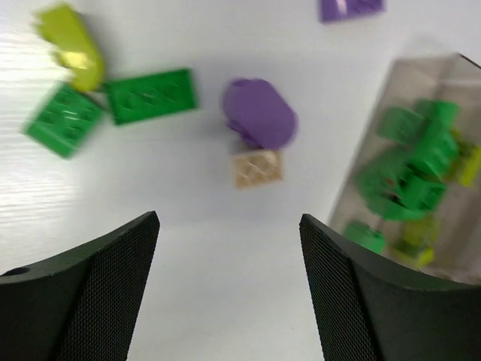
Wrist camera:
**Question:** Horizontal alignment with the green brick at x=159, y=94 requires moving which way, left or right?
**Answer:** Left, that's it.

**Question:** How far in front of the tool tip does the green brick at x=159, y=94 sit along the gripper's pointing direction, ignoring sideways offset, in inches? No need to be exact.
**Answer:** Approx. 4 in.

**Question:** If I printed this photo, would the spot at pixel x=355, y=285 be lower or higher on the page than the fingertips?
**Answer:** The spot at pixel x=355, y=285 is lower in the photo.

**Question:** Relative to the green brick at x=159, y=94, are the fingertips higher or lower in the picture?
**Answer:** The fingertips are lower in the picture.

